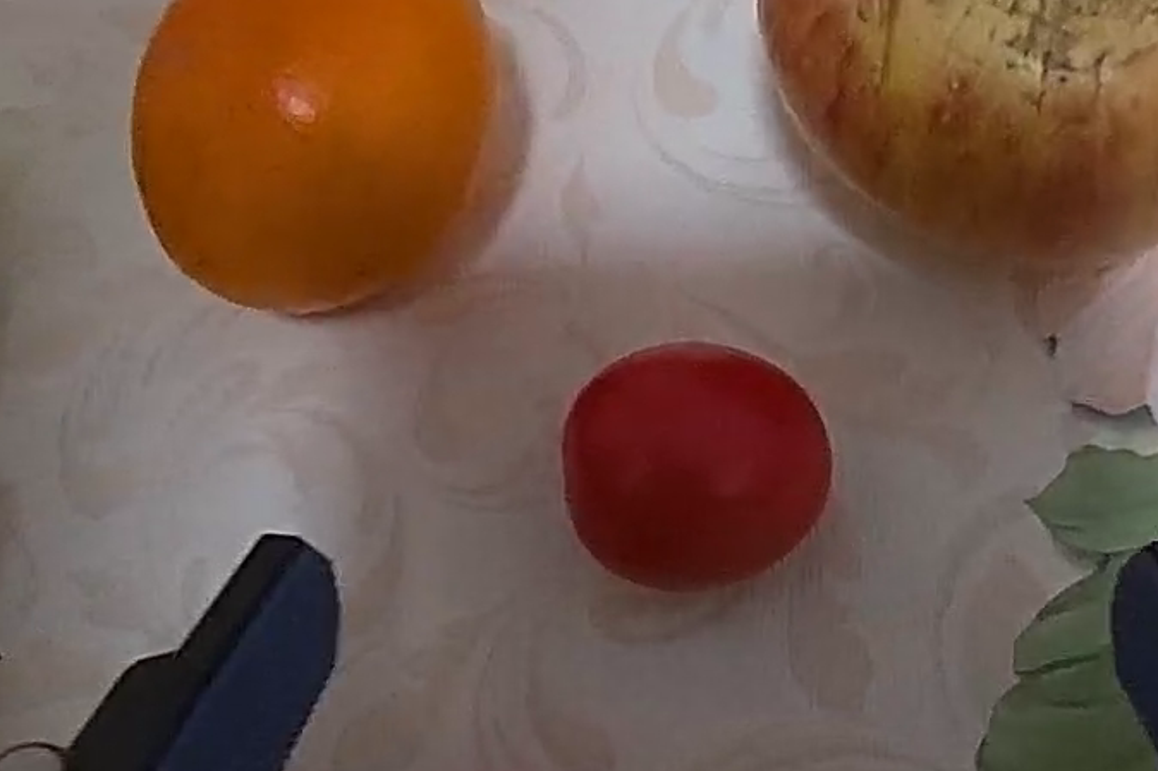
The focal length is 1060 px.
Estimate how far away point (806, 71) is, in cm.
12.3
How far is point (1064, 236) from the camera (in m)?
0.121
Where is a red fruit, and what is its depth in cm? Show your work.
Location: (694, 462)
Edge pixels: (562, 479), (832, 454)
Span in the image = √((832 - 562)² + (479 - 454)²) = 271 px
Physical span ≈ 3.3 cm
Depth = focal length × physical span / span in the image = 1060 × 3.3 / 271 = 12.9 cm
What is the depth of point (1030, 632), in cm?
12.9
